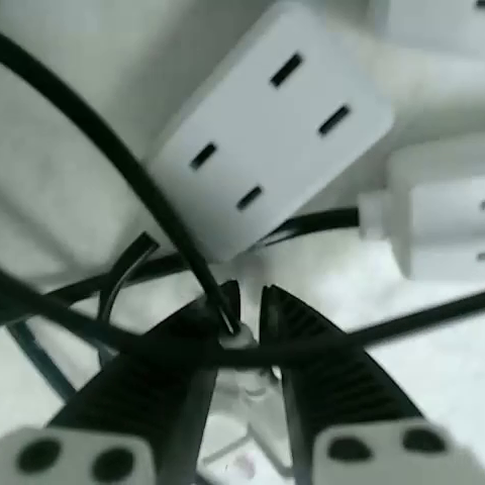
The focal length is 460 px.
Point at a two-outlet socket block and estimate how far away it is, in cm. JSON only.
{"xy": [267, 125], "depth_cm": 9.0}
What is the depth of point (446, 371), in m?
0.146
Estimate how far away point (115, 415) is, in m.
0.084
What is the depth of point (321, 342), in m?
0.094
